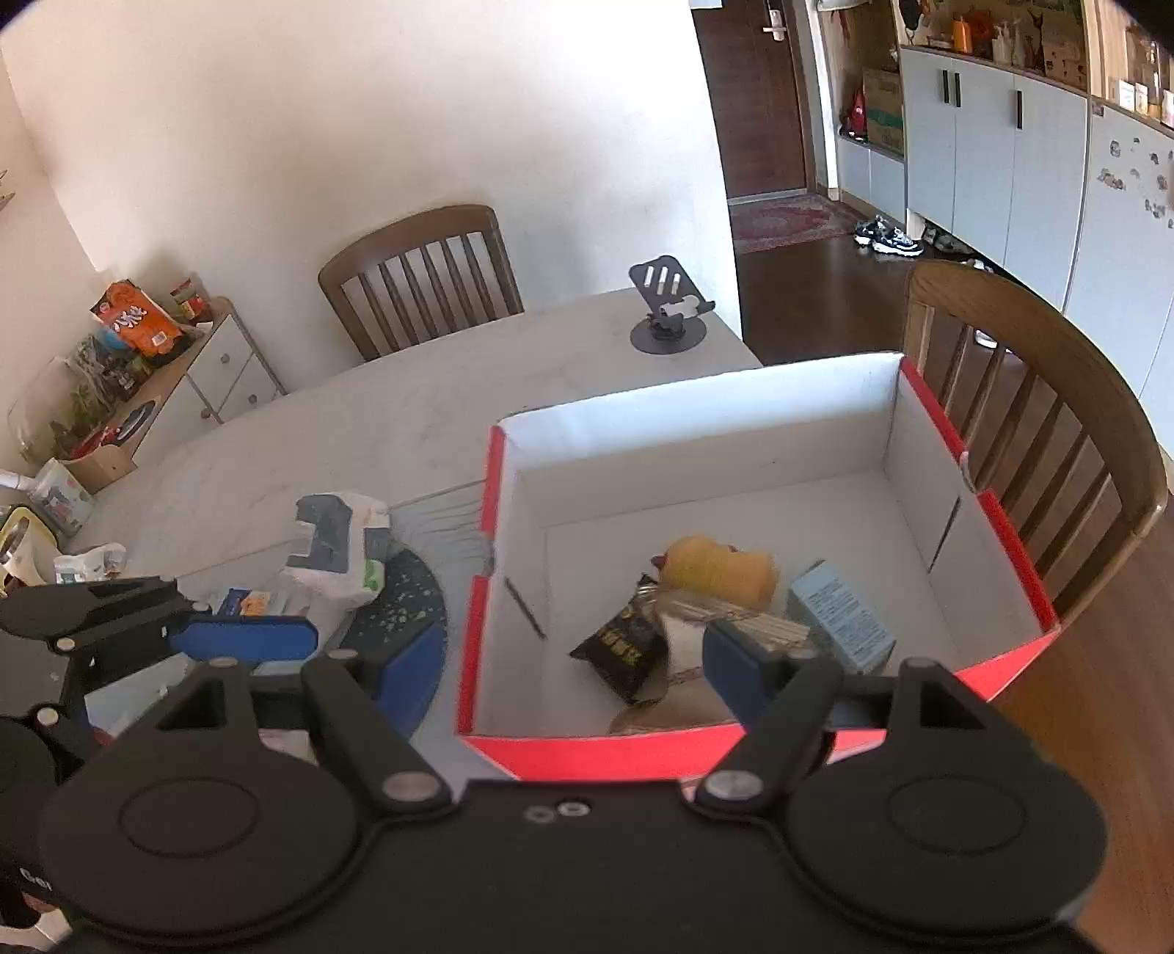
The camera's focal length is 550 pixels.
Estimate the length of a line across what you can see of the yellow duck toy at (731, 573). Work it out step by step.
Physical size ≈ 7.3 cm
Opposite edges: (663, 557), (777, 584)
Apparent size = sqrt((777 - 663)^2 + (584 - 557)^2) = 117 px
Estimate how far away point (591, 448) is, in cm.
36.9
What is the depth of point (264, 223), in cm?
104.2
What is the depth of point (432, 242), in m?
1.134
